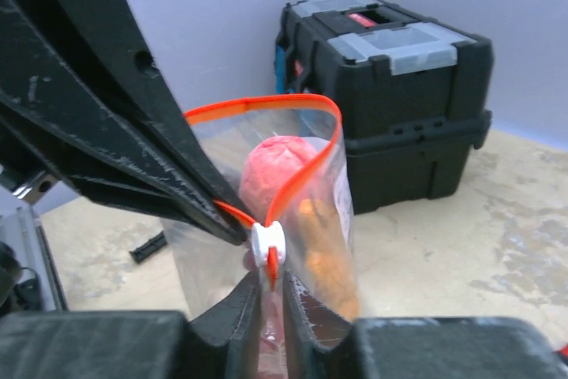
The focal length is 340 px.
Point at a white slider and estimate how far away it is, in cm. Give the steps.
Location: (268, 236)
Endpoints: (251, 245), (285, 242)
Size in pixels = √((285 − 251)² + (245 − 242)²) = 34 px
Actual size ≈ 1.3 cm
Distance from the camera = focal length × actual size ÷ size in pixels = 340 × 1.3 ÷ 34 = 13.0 cm
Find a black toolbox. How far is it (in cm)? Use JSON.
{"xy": [401, 67], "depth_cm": 35.6}
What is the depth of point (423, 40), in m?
0.386
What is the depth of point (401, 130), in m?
0.398
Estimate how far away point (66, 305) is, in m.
0.416
